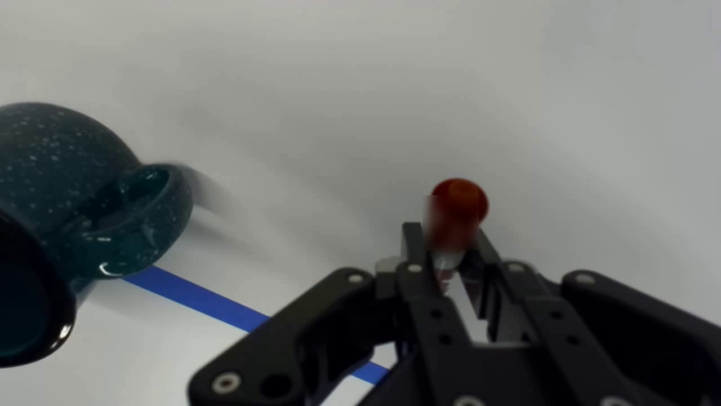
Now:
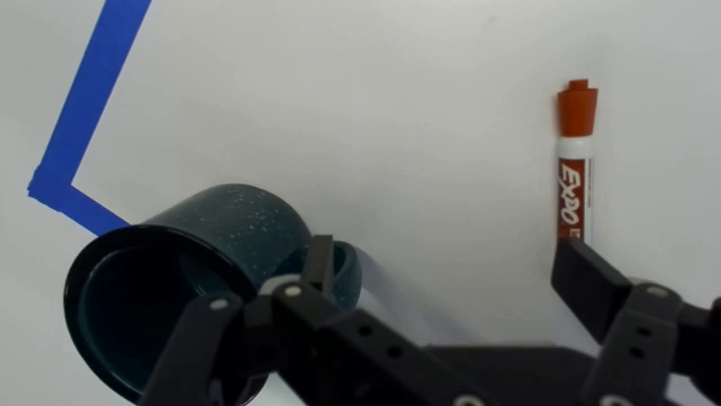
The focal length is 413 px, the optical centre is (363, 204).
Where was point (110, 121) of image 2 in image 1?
out of view
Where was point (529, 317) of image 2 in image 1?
[378, 228]
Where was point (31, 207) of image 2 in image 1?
out of view
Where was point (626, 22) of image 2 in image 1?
out of view
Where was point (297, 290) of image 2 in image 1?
on the gripper
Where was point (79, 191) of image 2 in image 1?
out of view
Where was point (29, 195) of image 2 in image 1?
out of view
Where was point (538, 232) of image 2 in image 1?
[380, 146]
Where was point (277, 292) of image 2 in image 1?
on the gripper
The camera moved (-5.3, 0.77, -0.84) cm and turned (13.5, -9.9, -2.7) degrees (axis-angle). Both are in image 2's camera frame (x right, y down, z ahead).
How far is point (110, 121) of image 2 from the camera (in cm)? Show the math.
Match in image 1: out of view, so can't triangulate
Estimated depth ≈ 26.7 cm
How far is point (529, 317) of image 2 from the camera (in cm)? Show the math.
Match in image 1: (378, 228)
Lens distortion: small
With the camera's turn undone = (378, 228) rotated by (-13.5, 9.9, 2.7) degrees = (450, 333)
Shift in x = 450 - 529 = -79 px
Pixels from centre = 450 - 363 = 87 px
Depth = (focal length * move right - pixels from centre * move ahead) / shift = (413 * (-5.3) - 87 * (-0.84)) / (-79) = (-2188.9 - (-73.08)) / (-79) = -2115.82 / (-79) = 26.8 cm
